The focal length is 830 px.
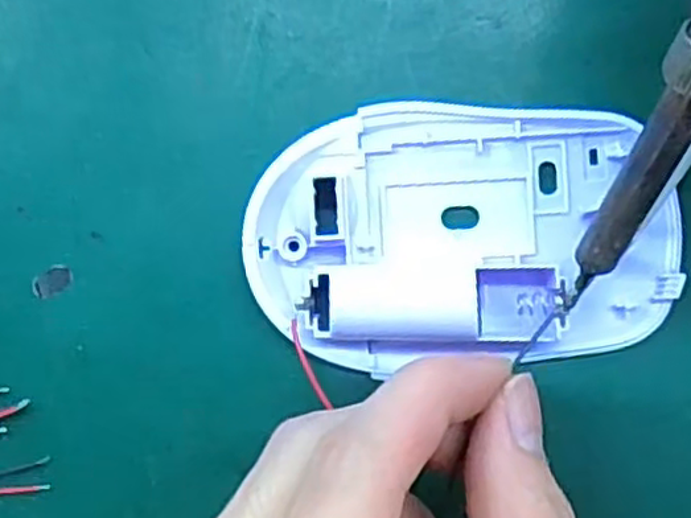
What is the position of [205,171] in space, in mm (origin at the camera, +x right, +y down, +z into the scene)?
(-34, -21, 200)

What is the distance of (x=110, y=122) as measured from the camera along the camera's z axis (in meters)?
0.201

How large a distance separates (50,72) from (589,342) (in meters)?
0.144

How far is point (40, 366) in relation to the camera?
0.659 feet

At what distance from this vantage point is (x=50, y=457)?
0.200 metres

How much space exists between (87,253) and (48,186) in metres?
0.019

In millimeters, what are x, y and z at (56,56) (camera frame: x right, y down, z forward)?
(-70, -49, 201)

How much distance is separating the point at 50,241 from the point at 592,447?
0.138 meters

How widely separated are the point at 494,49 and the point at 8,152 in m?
0.120

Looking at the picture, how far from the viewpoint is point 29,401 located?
0.655 feet

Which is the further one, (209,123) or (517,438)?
(209,123)

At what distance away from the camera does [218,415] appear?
0.198m

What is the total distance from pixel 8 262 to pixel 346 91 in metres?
0.092

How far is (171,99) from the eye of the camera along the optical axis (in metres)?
0.200

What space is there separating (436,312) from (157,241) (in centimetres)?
6.9

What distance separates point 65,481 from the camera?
0.200m

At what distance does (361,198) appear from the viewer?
0.641 ft

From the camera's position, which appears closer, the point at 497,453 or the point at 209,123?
the point at 497,453

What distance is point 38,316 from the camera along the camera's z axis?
20.0cm

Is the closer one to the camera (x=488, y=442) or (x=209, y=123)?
(x=488, y=442)

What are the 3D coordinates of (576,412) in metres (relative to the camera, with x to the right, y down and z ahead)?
(0.054, 0.036, 0.196)
